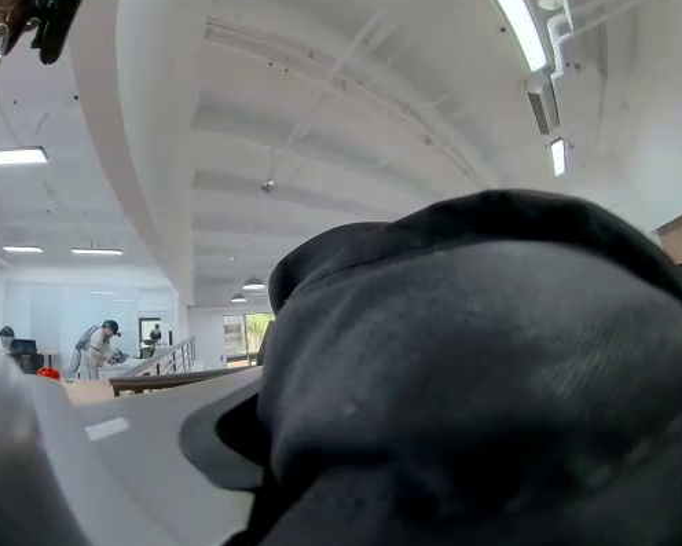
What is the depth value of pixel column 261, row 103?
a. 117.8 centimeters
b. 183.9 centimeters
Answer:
b
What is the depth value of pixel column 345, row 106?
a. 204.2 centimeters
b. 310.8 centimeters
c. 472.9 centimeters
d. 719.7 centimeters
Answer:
a
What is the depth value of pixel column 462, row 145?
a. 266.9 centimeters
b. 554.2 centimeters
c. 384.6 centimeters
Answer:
a
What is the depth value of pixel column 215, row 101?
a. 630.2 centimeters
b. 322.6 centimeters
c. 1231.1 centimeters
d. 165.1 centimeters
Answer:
d
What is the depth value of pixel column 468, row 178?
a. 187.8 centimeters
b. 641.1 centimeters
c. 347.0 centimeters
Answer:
c
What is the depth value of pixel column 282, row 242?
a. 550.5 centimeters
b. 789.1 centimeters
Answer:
a
